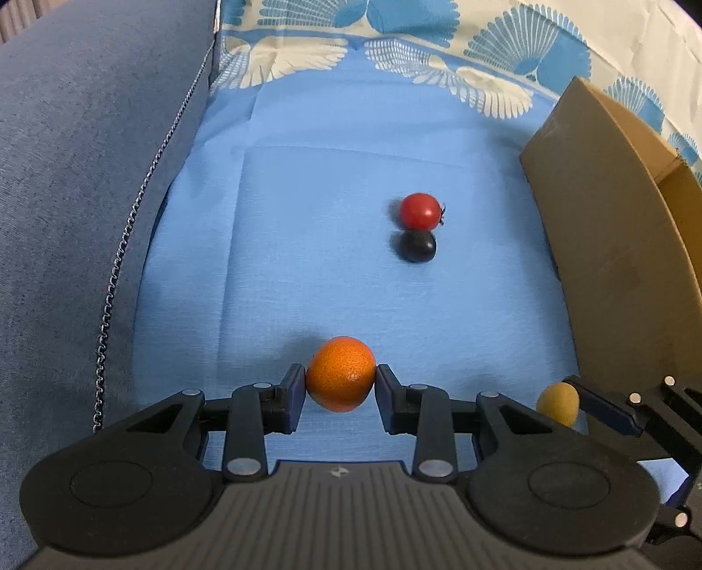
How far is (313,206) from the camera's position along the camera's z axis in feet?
0.808

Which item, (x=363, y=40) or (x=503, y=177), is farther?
(x=363, y=40)

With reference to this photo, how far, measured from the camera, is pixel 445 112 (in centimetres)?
32.6

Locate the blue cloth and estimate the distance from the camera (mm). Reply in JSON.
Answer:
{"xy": [329, 176], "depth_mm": 261}

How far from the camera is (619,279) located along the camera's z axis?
7.44 inches

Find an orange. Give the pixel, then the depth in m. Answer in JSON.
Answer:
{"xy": [341, 374], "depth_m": 0.139}

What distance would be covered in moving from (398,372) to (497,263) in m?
0.133

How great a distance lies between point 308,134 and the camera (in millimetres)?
277

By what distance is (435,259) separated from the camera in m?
0.246

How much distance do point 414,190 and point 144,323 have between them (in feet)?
0.786

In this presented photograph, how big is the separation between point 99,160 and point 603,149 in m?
0.373

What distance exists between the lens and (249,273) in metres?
0.217

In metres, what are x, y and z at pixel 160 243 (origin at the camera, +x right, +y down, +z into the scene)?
(-0.139, -0.038, 0.220)

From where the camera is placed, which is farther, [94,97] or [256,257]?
[256,257]

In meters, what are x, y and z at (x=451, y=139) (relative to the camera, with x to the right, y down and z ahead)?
(0.117, -0.165, 0.309)

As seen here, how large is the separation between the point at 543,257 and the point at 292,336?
24.3cm

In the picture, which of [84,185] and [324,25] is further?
[324,25]

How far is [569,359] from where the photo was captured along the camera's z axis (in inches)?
9.05

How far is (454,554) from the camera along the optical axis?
0.036 metres
